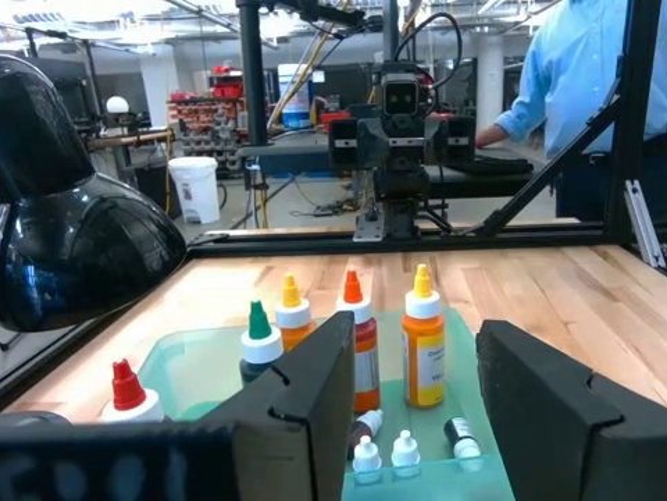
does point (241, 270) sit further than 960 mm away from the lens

no

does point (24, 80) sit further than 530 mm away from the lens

no

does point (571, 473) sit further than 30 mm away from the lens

yes

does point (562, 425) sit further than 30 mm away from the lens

yes

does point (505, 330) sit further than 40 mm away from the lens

yes

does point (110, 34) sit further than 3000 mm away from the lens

yes

